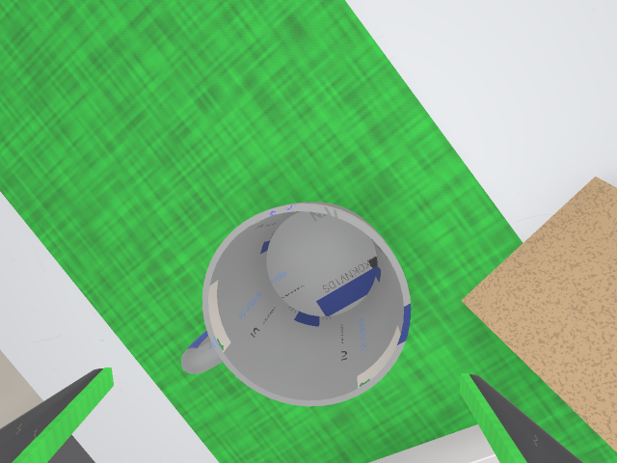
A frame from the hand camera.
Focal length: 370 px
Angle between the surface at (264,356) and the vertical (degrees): 3°
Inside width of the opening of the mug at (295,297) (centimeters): 7.0 centimeters
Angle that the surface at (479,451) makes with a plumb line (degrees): 0°
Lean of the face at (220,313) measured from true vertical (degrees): 2°
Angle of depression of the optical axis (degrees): 79°
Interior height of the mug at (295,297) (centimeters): 7.0 centimeters
